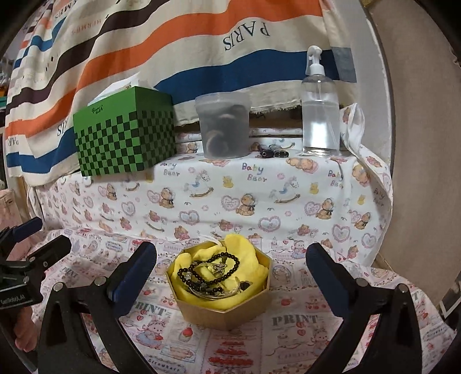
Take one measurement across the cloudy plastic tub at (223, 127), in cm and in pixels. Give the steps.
Physical span: about 8.0 cm
Opposite edges: (199, 126), (249, 124)
Span in pixels = sqrt((249 - 199)^2 + (126 - 124)^2) = 50 px
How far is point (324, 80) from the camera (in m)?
0.230
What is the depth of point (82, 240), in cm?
27.1
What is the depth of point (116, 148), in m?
0.237
